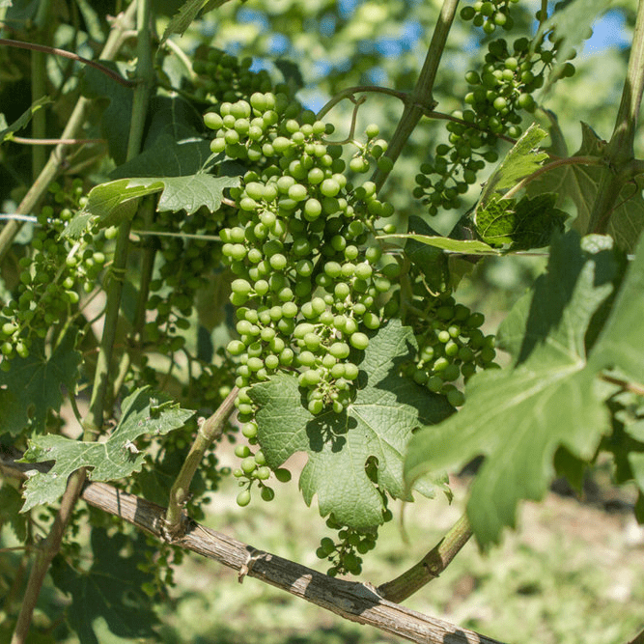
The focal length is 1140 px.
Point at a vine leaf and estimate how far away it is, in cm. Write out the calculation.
Position in the image: (529, 394)
Endpoints: (477, 539), (604, 249)
Size in the image = √((604 - 477)² + (539 - 249)²) = 317 px
Physical size ≈ 12.6 cm
Distance from the camera = focal length × physical size / size in the image = 1140 × 12.6 / 317 = 45.3 cm
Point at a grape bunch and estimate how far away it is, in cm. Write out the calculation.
Position in the image: (297, 252)
Endpoints: (271, 93), (321, 411)
Size in the image = √((321 - 271)² + (411 - 93)²) = 322 px
Physical size ≈ 15.9 cm
Distance from the camera = focal length × physical size / size in the image = 1140 × 15.9 / 322 = 56.3 cm
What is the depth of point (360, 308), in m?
0.554
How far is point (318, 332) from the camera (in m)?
0.560
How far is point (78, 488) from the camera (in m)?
0.672
